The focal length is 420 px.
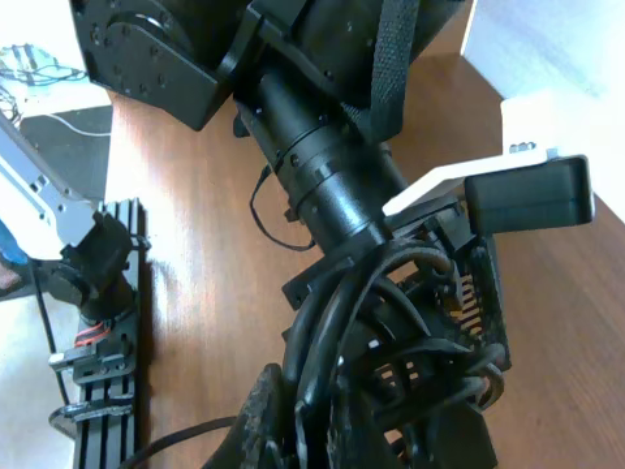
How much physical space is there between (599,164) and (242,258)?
0.61 metres

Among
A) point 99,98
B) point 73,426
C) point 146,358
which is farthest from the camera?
point 99,98

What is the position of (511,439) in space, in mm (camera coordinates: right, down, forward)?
(217, 224, 458)

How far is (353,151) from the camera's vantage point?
20.1cm

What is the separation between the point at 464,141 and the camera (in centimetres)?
80.4

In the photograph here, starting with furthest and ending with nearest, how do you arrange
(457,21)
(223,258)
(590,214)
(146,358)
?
(457,21) > (223,258) > (146,358) > (590,214)

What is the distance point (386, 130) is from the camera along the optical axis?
194mm

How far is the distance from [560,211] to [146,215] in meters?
0.63

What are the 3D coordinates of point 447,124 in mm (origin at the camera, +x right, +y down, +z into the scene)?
(269, -219, 838)

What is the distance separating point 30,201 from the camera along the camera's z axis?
0.37 m

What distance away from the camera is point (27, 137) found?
211.8cm

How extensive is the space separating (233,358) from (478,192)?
422 millimetres

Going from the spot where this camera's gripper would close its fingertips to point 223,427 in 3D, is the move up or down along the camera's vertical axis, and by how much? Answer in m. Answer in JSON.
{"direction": "down", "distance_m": 0.179}

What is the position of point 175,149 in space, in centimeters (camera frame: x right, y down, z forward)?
(-25.3, -15.7, 78.0)

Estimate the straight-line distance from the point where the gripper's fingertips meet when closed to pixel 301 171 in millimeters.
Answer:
127

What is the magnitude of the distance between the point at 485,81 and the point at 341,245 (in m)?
0.91

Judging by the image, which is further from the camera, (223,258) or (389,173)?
(223,258)

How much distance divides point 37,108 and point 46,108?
4.9 cm

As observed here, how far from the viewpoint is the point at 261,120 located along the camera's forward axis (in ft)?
0.69

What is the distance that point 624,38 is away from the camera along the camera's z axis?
2.024 feet

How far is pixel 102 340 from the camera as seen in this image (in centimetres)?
49.6

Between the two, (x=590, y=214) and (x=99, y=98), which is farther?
(x=99, y=98)

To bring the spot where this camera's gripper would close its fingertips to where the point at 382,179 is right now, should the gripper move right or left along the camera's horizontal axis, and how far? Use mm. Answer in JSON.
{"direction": "right", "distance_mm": 33}

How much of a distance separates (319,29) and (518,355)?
493 mm

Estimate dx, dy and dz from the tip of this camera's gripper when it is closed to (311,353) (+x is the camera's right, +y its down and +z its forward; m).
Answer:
(-0.001, -0.010, -0.009)

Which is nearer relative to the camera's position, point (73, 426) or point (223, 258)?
point (73, 426)

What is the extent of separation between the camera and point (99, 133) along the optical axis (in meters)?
2.13
